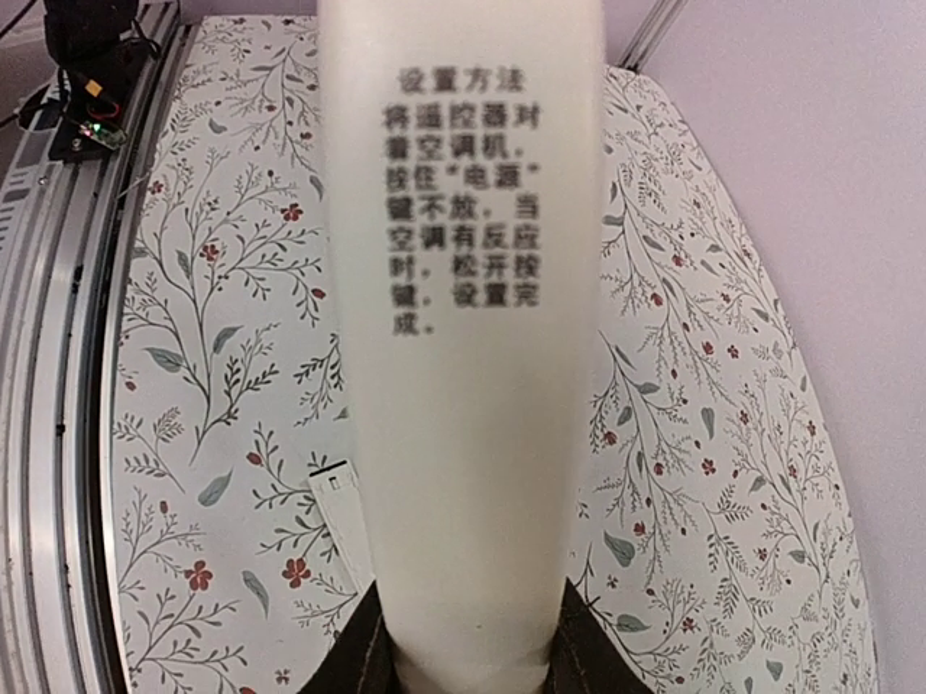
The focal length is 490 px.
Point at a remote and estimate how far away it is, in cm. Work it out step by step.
Position in the image: (463, 360)
Edge pixels: (343, 347), (589, 347)
Size in pixels = 589 - 343 = 246 px
True size ≈ 2.6 cm
Distance from the camera = focal length · true size / size in pixels = 490 · 2.6 / 246 = 5.2 cm
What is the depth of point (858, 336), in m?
0.45
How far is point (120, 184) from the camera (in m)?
0.34
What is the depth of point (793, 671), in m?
0.33
